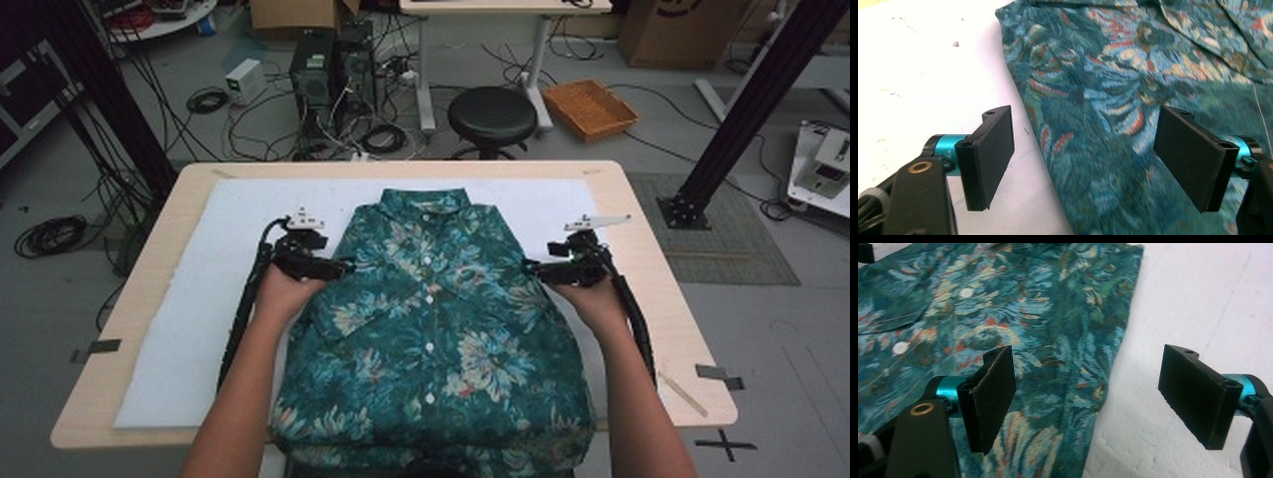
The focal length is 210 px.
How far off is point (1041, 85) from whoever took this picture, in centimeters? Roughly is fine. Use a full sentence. Seen from the camera, point (1041, 85) lies at a depth of 14 cm.
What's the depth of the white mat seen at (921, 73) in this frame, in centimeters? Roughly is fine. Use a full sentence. The camera depth at the white mat seen at (921, 73) is 16 cm.
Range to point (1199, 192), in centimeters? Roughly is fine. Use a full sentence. The depth of point (1199, 192) is 7 cm.
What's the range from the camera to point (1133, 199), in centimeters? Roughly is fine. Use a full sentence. Point (1133, 199) is at a depth of 11 cm.
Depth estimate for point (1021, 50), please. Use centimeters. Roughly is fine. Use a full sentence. The depth of point (1021, 50) is 16 cm.
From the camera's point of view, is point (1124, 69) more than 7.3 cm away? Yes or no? yes
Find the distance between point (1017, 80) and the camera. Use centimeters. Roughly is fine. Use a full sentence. From where the picture was taken, point (1017, 80) is about 15 cm away.
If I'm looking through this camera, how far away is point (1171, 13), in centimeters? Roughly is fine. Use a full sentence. The camera's distance to point (1171, 13) comes out to 20 cm.
